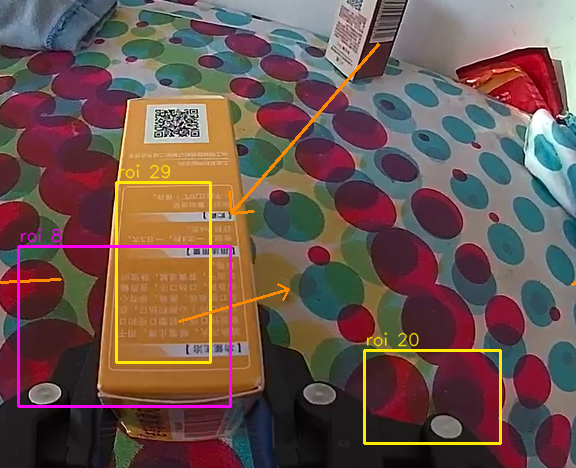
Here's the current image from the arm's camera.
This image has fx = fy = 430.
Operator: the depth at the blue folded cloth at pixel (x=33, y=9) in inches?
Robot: 7.3in
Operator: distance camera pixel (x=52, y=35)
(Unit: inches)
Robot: 7.5in
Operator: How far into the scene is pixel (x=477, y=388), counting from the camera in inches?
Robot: 5.6in
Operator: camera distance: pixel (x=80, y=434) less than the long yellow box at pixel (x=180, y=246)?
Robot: yes
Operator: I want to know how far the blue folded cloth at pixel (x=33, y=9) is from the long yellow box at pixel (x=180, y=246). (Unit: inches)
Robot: 7.8in
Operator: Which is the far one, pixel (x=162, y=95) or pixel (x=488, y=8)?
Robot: pixel (x=488, y=8)
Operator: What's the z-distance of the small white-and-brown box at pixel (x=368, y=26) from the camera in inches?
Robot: 8.4in
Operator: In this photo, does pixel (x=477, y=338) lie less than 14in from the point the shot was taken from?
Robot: yes
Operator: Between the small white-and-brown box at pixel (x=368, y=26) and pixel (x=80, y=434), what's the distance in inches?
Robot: 8.9in
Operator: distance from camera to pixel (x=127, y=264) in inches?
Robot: 3.2in
